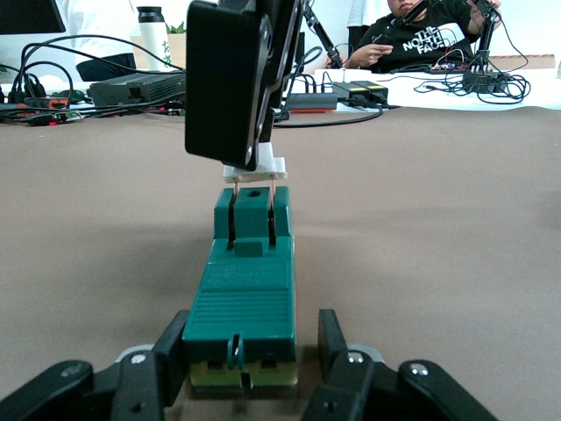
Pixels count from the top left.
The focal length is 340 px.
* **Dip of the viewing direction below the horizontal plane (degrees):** 28
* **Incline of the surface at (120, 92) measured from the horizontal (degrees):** 84
